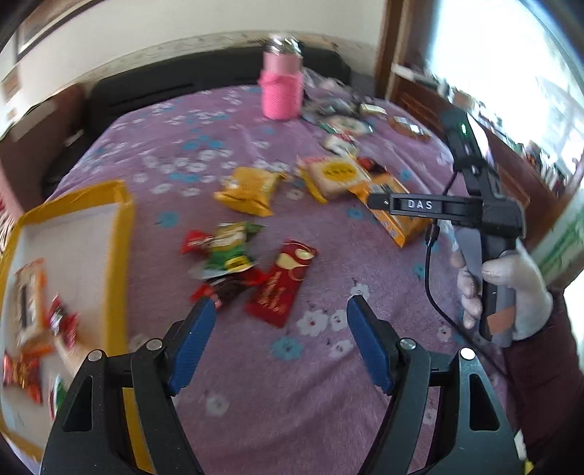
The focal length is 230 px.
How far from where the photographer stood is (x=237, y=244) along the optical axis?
19.3cm

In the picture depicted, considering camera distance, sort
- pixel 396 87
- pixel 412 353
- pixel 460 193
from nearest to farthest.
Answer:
pixel 412 353 < pixel 460 193 < pixel 396 87

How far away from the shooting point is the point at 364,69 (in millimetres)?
1304

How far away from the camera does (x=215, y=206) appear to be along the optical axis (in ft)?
0.83

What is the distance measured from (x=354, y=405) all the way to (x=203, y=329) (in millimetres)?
131

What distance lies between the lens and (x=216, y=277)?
0.602 ft

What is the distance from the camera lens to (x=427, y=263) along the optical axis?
0.708ft

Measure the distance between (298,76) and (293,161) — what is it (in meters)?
0.20

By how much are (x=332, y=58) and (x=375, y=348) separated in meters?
1.69

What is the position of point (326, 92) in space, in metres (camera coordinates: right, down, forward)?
(0.130, -0.423, 0.540)

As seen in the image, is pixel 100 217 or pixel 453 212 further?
pixel 100 217

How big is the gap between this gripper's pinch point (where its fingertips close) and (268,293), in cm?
5.5

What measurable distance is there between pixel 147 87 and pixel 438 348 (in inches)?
66.08

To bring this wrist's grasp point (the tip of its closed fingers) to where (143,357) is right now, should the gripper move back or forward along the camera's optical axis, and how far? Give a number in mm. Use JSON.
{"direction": "back", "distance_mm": 66}

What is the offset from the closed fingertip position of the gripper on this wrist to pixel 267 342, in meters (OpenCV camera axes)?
(-0.010, 0.047, 0.035)

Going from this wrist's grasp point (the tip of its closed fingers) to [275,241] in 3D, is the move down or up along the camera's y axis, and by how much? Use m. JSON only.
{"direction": "up", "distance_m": 0.033}

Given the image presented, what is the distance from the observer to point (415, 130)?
0.40 m

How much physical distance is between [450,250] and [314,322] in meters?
0.21

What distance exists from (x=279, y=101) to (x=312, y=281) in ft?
1.18

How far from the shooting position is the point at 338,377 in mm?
147

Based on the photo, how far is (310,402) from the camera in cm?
13.4

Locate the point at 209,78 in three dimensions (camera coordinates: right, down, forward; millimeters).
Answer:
(-445, -996, 1083)

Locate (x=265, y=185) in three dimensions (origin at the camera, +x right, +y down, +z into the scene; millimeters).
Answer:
(-16, -58, 236)

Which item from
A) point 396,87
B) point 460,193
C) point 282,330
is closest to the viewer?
point 282,330

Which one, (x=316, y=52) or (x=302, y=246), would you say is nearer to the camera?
(x=302, y=246)

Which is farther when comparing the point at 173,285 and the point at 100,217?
the point at 100,217

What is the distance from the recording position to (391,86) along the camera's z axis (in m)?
1.13
